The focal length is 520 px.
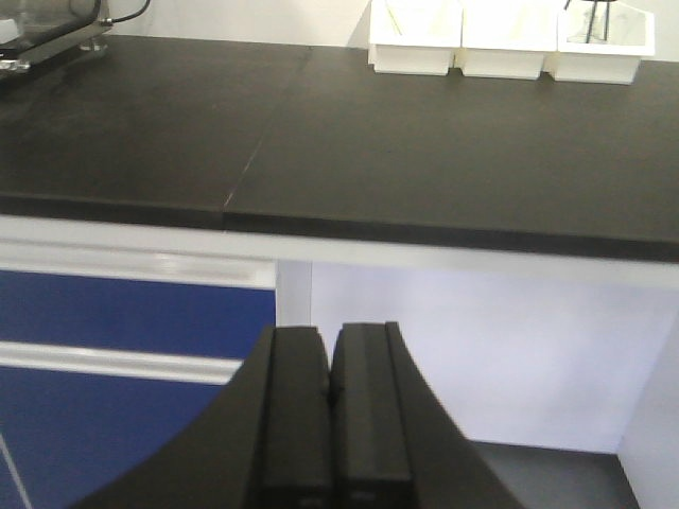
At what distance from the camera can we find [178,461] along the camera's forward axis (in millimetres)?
72

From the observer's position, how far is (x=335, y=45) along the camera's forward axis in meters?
1.14

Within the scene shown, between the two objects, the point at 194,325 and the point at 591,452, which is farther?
the point at 591,452

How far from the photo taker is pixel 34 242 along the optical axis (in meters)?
0.54

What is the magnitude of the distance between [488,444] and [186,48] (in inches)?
40.67

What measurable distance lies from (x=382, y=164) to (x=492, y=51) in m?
0.44

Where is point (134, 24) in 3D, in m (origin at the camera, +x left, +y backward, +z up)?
(0.430, -1.166, 0.453)

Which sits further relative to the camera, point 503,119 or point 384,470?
point 503,119

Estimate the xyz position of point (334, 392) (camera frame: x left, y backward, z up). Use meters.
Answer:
(-0.001, -0.100, -0.031)

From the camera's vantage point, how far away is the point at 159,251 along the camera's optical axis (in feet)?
1.75

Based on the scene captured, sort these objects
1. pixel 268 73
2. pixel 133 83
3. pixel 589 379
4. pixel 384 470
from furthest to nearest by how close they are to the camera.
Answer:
pixel 589 379 > pixel 268 73 > pixel 133 83 > pixel 384 470

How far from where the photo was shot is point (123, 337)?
60.1 centimetres

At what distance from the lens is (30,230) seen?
52.7cm

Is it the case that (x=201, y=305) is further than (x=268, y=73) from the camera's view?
No

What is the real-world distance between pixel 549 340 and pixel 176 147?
734 mm

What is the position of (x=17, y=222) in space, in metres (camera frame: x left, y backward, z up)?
(0.308, -0.521, 0.008)

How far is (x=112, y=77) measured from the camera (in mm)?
858

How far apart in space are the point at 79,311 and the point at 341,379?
565 mm

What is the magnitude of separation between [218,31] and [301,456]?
3.926 feet

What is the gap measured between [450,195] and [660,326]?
0.63m

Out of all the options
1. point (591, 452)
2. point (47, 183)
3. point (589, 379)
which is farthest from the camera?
point (591, 452)

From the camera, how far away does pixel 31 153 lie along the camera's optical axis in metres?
0.59

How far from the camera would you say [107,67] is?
2.984ft
